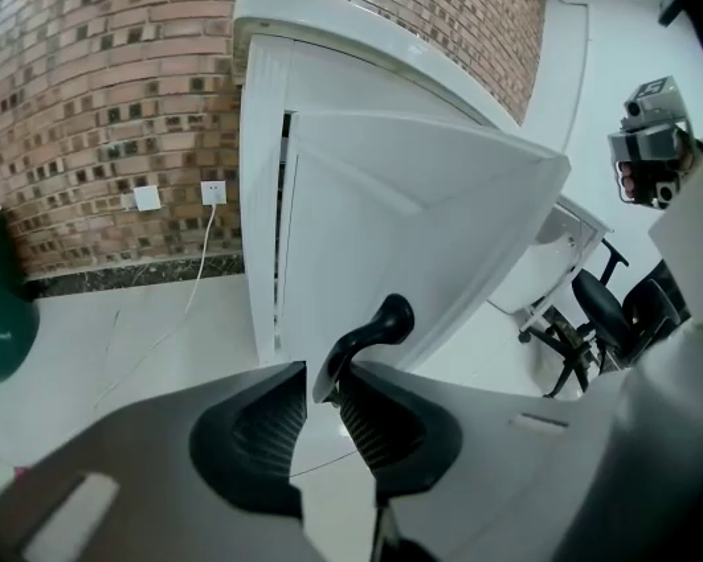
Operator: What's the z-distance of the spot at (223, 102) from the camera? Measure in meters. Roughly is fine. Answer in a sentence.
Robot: The camera is separated from the spot at (223, 102) by 0.40 meters.
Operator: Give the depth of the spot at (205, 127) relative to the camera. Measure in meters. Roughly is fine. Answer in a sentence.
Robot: The spot at (205, 127) appears at a camera distance of 0.42 meters.
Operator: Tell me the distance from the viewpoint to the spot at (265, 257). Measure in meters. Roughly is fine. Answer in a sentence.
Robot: The spot at (265, 257) sits 0.34 meters from the camera.
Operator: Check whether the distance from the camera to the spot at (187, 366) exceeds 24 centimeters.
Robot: Yes.
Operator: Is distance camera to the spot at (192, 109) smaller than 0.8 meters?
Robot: Yes.
